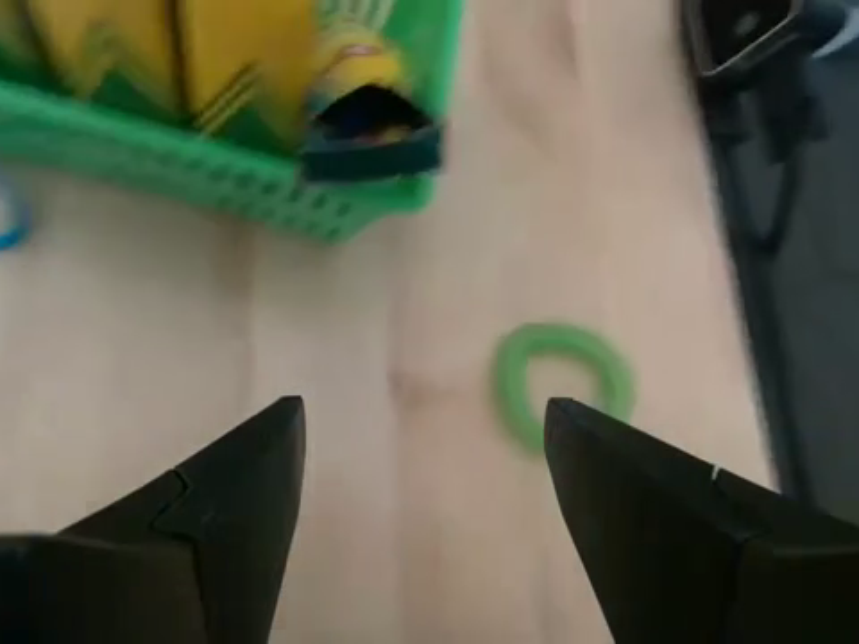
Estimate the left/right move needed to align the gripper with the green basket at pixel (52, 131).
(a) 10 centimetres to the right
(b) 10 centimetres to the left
(b) 10 centimetres to the left
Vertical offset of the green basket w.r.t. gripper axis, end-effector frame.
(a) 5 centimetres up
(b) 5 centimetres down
(a) 5 centimetres up
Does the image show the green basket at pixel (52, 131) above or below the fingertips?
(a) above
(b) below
(a) above
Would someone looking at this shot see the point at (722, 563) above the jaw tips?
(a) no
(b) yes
(a) no
